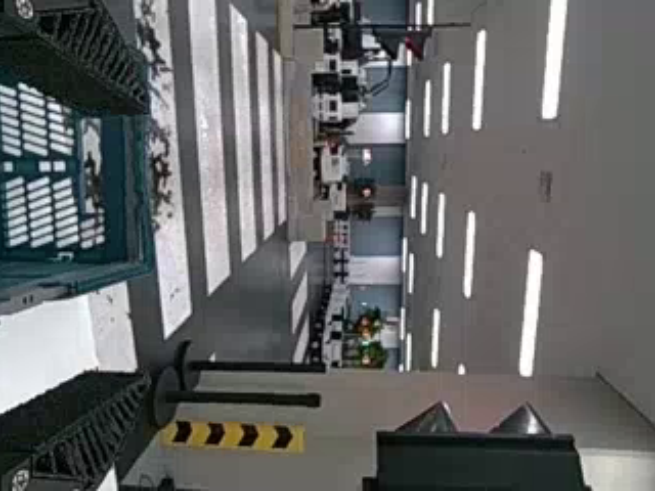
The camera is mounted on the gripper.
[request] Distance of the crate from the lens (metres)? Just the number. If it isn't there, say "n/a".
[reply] 0.40
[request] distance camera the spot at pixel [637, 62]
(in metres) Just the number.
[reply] 2.64
